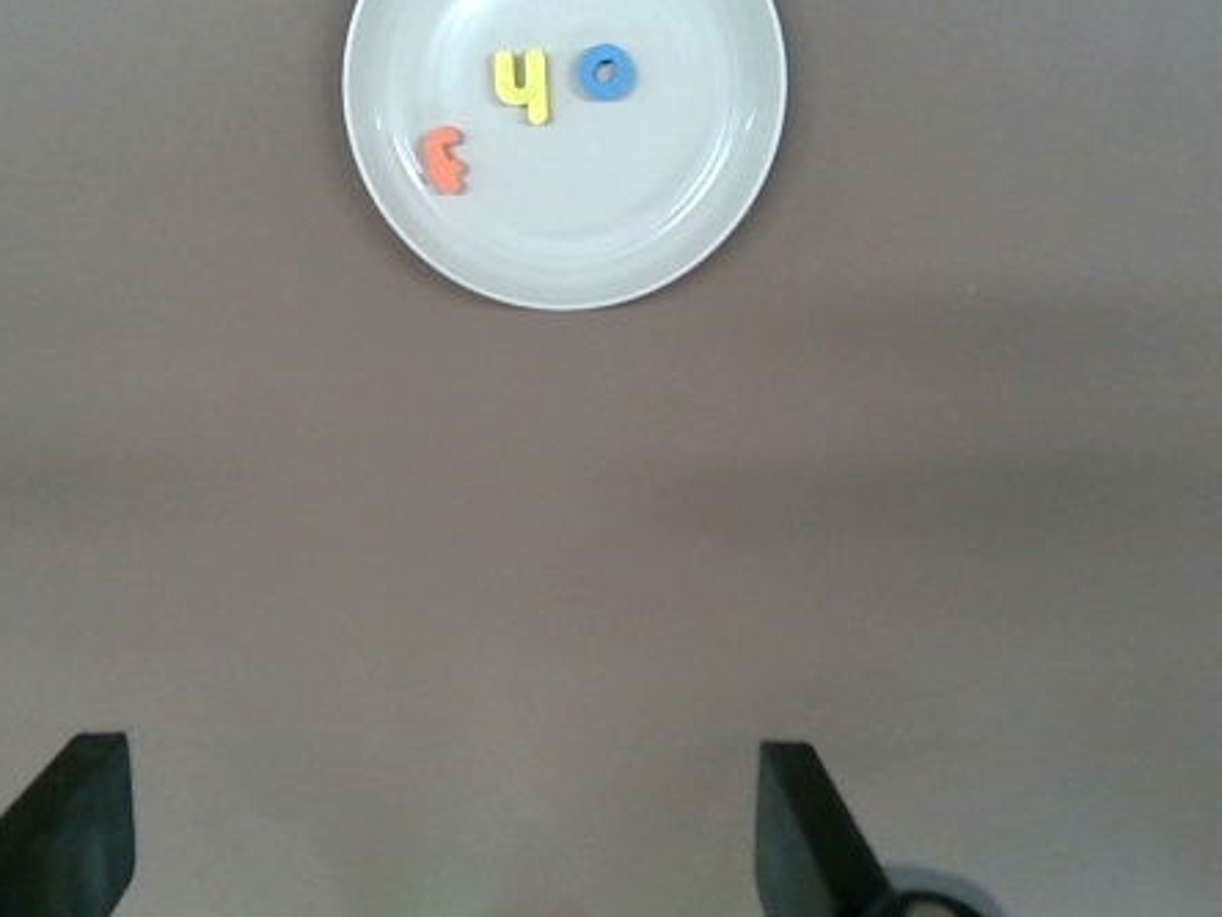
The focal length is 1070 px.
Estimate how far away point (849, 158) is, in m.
0.50
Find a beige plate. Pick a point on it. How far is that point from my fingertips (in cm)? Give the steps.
Where the fingertips would meet: pixel (454, 764), depth: about 16.4 cm
Beige plate: pixel (672, 232), depth: about 50.6 cm
Forward = object depth - fingertip depth = 50.6 - 16.4 = 34.2 cm
Right of the fingertips: about 8.1 cm
Down from the fingertips: about -12.8 cm
Total distance = sqrt(forward^2 + right^2 + down^2) = sqrt(34.2^2 + 8.1^2 + (-12.8)^2) = 37.4 cm
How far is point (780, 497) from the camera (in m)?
0.55
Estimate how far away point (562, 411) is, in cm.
54.5
